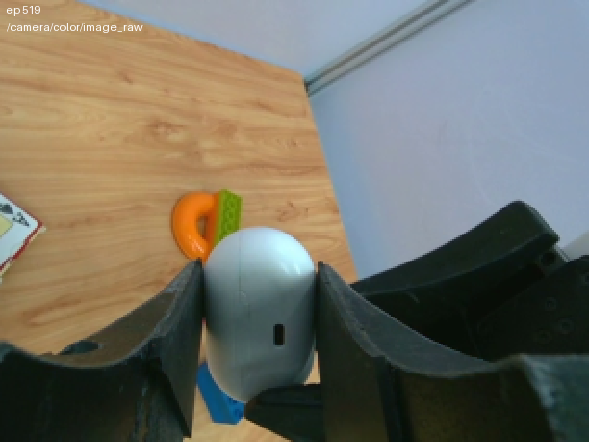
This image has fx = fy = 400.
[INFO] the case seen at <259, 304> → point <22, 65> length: 40.6 centimetres
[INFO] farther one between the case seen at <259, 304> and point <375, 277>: point <375, 277>
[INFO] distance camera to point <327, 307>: 12.0 centimetres
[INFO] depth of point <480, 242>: 16.1 centimetres
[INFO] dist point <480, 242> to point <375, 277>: 4.3 centimetres
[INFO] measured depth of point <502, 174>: 65.3 centimetres
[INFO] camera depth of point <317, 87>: 82.8 centimetres
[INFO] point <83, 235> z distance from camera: 38.2 centimetres
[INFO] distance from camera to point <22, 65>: 37.7 centimetres
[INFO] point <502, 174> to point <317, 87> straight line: 38.7 centimetres
